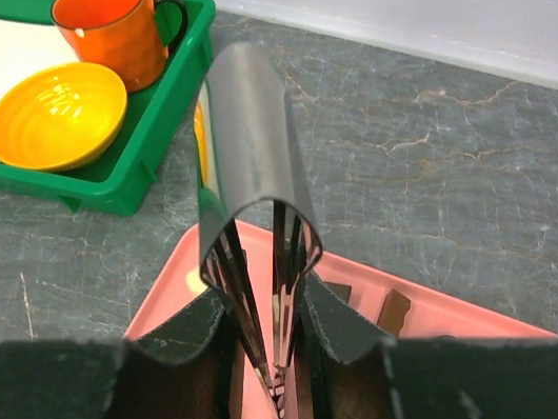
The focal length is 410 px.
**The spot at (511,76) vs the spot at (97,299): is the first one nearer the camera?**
no

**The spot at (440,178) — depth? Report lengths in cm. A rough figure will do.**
36cm

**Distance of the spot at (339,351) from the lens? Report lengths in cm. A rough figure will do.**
7cm

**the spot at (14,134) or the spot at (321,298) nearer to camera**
the spot at (321,298)

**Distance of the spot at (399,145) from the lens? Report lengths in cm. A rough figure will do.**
38cm

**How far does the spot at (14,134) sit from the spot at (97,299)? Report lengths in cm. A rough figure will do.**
17cm

